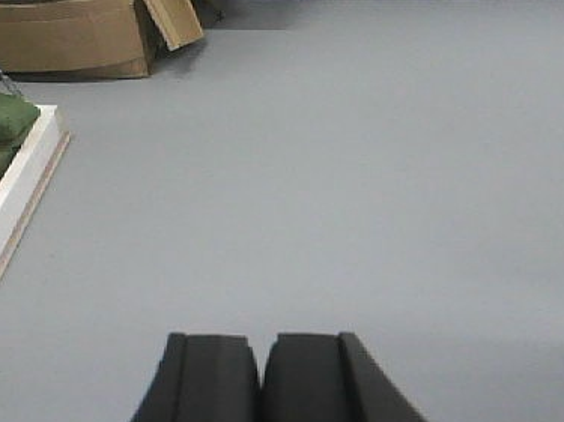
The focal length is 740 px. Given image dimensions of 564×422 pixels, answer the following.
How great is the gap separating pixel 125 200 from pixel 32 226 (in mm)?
207

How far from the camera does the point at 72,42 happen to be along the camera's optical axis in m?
2.00

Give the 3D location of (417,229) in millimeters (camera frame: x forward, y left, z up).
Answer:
(1588, -286, -38)

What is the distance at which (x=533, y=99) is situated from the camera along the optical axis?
200.7 cm

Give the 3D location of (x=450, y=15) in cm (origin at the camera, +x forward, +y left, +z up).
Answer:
(242.6, -54.6, 63.7)

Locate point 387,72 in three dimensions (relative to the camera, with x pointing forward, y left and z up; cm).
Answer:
(213.3, -30.1, 39.8)

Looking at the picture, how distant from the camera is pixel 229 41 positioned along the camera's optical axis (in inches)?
90.58

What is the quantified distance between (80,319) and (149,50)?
1.01 m

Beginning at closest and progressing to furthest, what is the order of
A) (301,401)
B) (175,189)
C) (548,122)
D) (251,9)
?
(301,401) < (175,189) < (548,122) < (251,9)

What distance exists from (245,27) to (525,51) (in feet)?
2.82

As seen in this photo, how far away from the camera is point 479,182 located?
1716mm

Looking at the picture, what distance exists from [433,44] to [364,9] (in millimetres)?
320

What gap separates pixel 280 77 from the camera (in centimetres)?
211.5

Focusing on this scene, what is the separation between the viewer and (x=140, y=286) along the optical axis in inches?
57.14

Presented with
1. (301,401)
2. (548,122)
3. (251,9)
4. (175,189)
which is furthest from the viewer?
(251,9)

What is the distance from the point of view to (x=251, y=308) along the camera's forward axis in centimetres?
140.5

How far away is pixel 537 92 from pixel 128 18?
3.695 feet

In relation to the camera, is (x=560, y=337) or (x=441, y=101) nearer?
(x=560, y=337)

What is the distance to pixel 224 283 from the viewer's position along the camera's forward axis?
1.46 meters

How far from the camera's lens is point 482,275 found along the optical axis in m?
1.48

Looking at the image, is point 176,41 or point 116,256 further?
point 176,41

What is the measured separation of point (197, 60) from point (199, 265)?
0.90 metres
